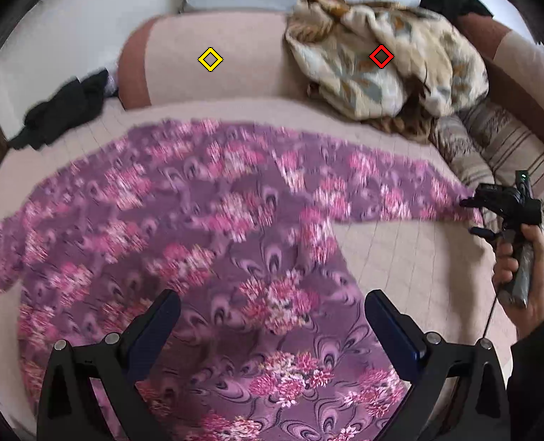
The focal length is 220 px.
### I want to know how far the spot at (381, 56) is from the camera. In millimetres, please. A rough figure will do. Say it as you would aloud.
Two hundred ninety-seven millimetres.

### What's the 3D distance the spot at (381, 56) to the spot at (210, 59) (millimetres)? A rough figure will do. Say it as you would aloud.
Three hundred fifty-two millimetres.

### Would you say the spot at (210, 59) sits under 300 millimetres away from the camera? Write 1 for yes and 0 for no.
0

